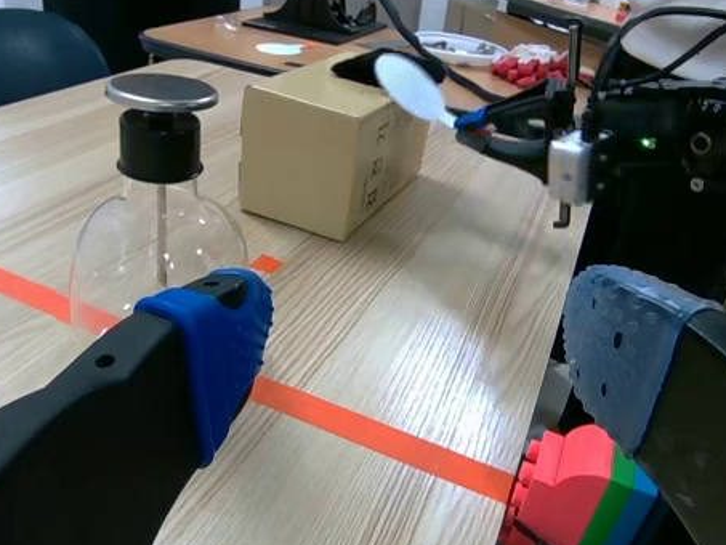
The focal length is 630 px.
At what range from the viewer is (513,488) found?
0.311m

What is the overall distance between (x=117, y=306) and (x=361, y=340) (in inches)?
6.01

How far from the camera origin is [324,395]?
1.157ft

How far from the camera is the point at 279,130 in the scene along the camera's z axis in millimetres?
480

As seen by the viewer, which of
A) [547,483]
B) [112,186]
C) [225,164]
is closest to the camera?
[547,483]

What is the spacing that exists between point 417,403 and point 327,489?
8.0cm

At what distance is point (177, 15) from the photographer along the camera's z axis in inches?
54.23

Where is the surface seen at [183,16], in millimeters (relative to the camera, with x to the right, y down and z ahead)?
(-398, -569, 1394)

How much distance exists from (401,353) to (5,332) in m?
0.234

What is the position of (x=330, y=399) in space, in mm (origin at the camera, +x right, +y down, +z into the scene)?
(-18, 71, 351)

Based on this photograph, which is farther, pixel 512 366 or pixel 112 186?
pixel 112 186

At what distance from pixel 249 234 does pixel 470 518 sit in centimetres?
28.4

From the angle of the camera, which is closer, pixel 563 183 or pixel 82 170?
pixel 563 183

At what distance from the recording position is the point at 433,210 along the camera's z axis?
0.568 metres

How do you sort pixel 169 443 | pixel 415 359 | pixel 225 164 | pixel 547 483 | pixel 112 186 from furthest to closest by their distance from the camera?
pixel 225 164, pixel 112 186, pixel 415 359, pixel 547 483, pixel 169 443

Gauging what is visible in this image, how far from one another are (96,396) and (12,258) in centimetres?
40.1

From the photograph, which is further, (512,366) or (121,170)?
(512,366)

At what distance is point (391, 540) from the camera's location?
11.00 inches

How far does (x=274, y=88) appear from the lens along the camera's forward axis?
47.7 centimetres

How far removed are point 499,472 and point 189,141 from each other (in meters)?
0.223

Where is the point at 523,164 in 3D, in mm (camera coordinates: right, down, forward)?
(126, -85, 494)

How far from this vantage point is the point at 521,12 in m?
2.015

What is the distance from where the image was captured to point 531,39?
199.5 centimetres
